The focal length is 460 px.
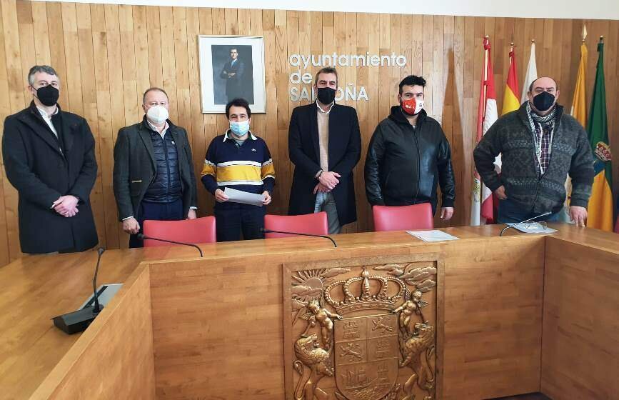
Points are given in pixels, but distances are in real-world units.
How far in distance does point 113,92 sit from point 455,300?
9.52ft

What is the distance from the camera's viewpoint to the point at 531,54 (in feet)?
13.2

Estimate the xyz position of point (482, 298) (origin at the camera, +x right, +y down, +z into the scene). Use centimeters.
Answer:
(77, 44, 207)

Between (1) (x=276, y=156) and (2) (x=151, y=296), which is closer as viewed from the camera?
(2) (x=151, y=296)

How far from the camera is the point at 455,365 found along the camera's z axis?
6.74 ft

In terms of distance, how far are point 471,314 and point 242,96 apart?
8.17ft

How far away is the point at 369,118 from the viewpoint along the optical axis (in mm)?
3951

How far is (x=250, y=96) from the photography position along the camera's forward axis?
147 inches

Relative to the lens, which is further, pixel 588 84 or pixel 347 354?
pixel 588 84

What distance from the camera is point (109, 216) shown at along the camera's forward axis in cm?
368

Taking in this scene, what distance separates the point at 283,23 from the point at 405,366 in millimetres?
2805

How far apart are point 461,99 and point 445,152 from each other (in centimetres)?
103

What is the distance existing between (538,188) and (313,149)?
1.46 meters

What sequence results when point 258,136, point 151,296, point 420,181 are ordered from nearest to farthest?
point 151,296 < point 420,181 < point 258,136

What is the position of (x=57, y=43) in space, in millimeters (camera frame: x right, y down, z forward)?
(-1858, -1150, 3426)

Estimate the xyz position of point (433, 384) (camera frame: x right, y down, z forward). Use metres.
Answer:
(0.54, 0.81, 2.03)

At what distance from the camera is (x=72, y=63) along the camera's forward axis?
3.47m

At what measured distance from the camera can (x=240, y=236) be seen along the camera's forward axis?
3145 millimetres

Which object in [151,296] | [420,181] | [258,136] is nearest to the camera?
[151,296]

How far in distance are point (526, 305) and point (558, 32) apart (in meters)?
3.07

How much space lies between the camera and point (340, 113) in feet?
10.9

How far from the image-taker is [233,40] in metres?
3.64

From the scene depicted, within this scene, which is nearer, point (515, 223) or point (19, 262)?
point (19, 262)
